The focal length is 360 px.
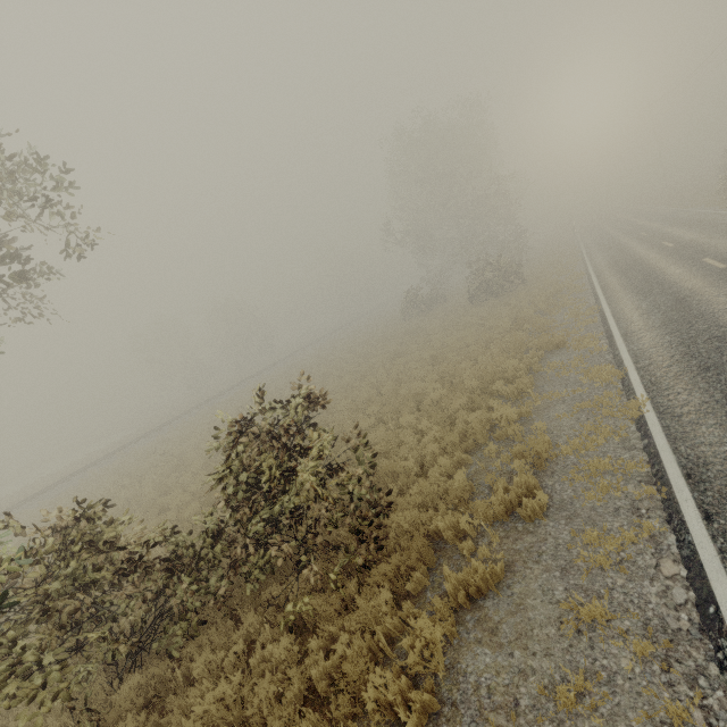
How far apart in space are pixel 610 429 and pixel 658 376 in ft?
6.78

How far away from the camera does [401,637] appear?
5184 mm

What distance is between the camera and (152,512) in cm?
1359

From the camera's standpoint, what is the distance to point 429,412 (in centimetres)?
1152

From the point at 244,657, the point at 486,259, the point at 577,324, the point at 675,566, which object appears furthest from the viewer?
the point at 486,259

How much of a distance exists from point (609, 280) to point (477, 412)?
42.6 ft

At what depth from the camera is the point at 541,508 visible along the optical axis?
615 cm

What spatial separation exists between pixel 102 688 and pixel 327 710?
4.86 m

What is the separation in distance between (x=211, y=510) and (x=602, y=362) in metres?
10.7

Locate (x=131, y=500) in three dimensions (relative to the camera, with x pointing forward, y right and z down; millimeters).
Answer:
(17047, -10894, 6419)

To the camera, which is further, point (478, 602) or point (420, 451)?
point (420, 451)

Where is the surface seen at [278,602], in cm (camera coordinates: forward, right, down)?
(691, -161, 455)

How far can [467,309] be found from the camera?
2620 centimetres

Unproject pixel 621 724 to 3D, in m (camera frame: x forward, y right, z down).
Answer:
(3.39, 2.41, 3.37)

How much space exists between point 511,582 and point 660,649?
1725 mm

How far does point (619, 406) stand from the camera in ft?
26.5

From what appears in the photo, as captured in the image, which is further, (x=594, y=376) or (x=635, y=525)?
(x=594, y=376)

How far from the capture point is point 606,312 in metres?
13.8

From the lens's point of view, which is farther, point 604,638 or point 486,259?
point 486,259

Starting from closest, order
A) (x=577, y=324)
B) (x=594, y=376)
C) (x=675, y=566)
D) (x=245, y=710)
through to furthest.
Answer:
(x=675, y=566) < (x=245, y=710) < (x=594, y=376) < (x=577, y=324)

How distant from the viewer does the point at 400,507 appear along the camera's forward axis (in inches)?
298
